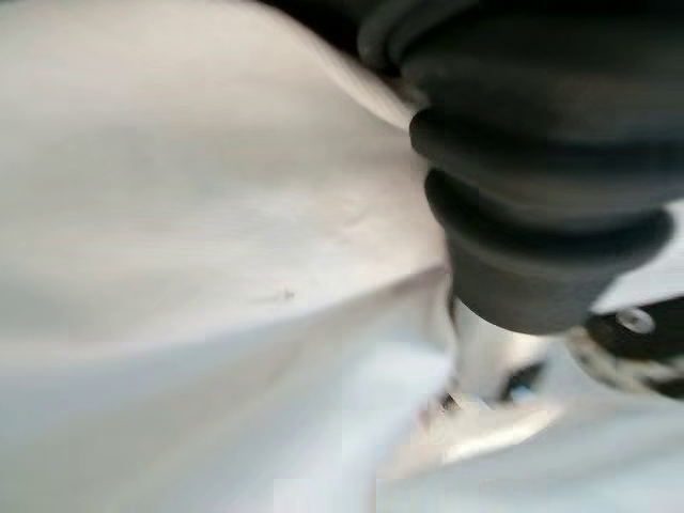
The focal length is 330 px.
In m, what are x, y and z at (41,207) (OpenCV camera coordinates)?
(-0.084, -0.018, 0.089)

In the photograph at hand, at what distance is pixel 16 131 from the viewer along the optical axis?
77mm

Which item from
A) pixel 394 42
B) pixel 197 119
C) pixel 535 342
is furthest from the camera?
pixel 535 342

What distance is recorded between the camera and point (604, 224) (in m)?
0.066

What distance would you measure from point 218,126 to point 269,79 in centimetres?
1.8

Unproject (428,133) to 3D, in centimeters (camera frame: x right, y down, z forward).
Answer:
(1.5, -2.8, 6.5)

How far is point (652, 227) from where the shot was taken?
70 millimetres

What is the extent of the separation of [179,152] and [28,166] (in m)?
0.039

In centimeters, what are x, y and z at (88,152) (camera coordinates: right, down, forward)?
(-6.6, -3.1, 8.4)

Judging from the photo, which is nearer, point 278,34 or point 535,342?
point 278,34

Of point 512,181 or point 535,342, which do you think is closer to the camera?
point 512,181

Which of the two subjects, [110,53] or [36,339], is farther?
[36,339]

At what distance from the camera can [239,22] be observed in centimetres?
6.3

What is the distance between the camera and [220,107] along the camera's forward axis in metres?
0.077

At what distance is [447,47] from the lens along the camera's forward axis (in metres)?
0.050

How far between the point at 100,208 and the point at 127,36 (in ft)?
0.148

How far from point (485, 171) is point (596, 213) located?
20 millimetres

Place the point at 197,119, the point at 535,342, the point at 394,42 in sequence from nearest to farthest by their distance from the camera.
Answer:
the point at 394,42
the point at 197,119
the point at 535,342

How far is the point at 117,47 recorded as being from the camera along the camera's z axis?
69 millimetres

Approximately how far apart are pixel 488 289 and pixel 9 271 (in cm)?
13.4

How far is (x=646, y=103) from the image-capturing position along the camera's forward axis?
0.082m

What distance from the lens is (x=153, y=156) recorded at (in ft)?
0.277
